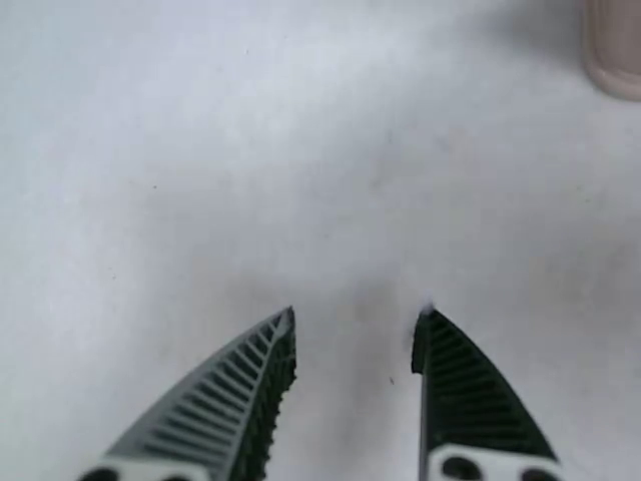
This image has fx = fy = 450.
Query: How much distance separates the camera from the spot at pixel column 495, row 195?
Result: around 13.8cm
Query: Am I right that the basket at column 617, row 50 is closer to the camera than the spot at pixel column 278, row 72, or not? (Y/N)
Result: Y
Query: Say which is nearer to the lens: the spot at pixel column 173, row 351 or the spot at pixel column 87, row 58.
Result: the spot at pixel column 173, row 351
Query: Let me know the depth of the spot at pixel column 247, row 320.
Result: around 15.5cm
